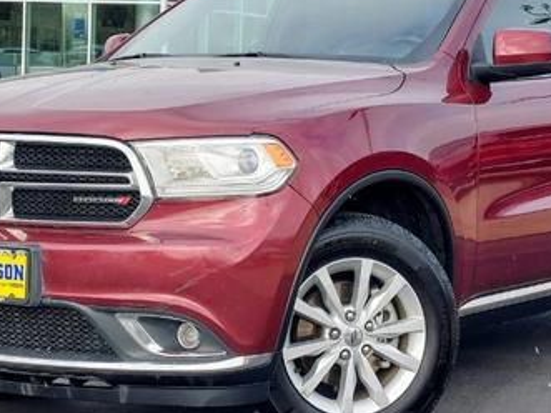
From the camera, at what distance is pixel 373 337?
4.63 metres

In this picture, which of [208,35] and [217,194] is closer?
[217,194]

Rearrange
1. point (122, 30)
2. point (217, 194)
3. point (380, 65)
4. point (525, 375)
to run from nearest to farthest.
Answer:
1. point (217, 194)
2. point (380, 65)
3. point (525, 375)
4. point (122, 30)

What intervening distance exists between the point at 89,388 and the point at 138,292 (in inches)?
15.6

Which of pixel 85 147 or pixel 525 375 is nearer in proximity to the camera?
pixel 85 147

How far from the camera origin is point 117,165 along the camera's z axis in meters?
4.22

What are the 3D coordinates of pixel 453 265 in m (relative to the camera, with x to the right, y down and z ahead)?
(0.67, 0.22, 5.00)

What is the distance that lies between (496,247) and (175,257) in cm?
160

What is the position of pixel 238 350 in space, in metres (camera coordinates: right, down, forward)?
(-0.11, 0.45, 4.19)

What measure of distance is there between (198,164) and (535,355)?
2782mm

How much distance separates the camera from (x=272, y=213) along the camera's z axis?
4205 millimetres

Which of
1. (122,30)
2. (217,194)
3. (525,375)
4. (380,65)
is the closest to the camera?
(217,194)

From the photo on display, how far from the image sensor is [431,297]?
4.69m

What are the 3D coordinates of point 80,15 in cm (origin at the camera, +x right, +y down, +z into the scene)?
(-371, -363, 2545)

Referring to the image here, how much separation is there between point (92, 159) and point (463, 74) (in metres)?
1.63

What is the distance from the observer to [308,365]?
4595mm

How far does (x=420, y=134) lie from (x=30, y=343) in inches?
61.1

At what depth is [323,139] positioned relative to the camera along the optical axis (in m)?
4.39

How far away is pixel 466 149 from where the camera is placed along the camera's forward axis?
5.01 metres

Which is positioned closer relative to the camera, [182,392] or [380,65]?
[182,392]

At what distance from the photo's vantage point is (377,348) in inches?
182

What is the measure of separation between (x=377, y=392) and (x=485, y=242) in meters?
0.85

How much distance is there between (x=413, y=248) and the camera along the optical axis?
467cm
